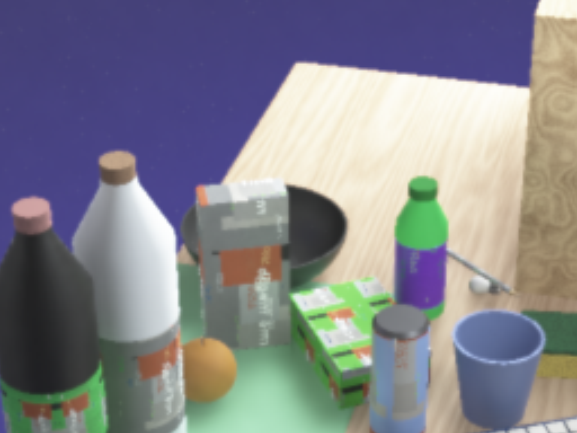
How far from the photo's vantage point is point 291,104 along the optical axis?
2111 millimetres

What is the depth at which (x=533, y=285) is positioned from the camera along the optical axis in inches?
68.16

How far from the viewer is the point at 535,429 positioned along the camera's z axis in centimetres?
151.6

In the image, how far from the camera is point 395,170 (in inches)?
77.32

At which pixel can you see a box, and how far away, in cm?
(341, 334), 159.6 cm

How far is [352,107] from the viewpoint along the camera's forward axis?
6.900 ft

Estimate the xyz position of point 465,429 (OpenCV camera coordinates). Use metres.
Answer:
(0.169, 0.203, 1.544)

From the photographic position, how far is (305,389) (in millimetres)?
1600

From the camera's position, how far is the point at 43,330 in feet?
4.30

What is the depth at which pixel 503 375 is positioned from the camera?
4.909ft

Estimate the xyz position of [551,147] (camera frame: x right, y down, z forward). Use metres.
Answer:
(0.264, -0.069, 1.642)
